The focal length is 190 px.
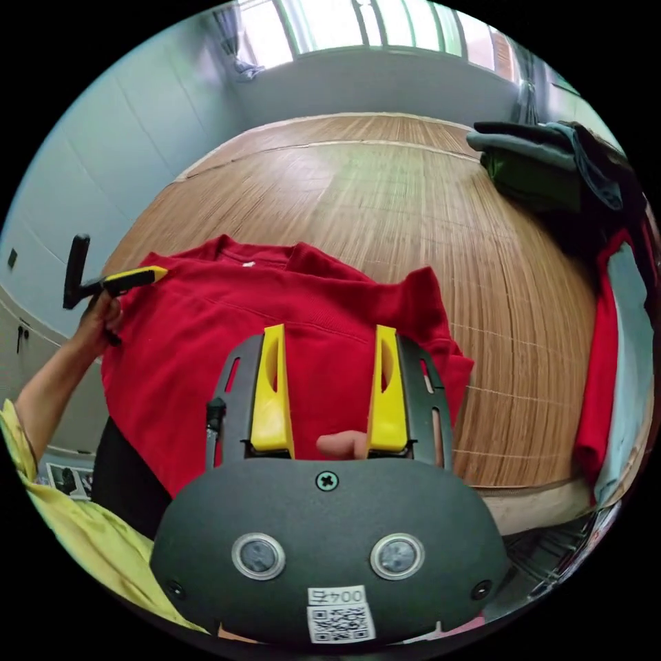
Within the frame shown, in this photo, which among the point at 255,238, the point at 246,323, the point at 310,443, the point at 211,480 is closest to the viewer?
the point at 211,480

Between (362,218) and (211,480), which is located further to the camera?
(362,218)

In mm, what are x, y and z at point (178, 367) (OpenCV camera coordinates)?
(-195, 42, 200)

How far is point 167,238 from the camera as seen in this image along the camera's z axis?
408mm

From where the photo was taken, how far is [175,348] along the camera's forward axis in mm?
212

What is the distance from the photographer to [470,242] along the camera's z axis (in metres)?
0.24

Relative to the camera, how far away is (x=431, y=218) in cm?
26.7

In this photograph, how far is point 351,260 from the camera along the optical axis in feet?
0.84

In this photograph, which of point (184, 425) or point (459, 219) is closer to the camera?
point (184, 425)

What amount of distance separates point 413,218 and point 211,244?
361 mm

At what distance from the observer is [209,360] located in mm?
200

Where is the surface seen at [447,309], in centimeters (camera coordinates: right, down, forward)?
(14.2, -3.0, 20.7)

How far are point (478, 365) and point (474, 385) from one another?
2.3cm

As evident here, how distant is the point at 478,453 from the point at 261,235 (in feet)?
1.45

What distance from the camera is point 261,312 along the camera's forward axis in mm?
223

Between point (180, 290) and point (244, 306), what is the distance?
0.15m

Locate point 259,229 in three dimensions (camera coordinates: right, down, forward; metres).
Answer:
(-0.133, -0.196, 0.317)

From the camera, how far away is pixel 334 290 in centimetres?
21.4

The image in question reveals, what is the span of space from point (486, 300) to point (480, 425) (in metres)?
0.15

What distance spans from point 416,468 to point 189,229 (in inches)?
24.28

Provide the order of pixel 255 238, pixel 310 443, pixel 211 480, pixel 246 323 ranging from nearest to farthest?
pixel 211 480 < pixel 310 443 < pixel 246 323 < pixel 255 238

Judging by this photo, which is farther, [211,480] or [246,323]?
[246,323]

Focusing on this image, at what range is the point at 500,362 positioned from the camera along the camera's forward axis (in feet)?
0.56
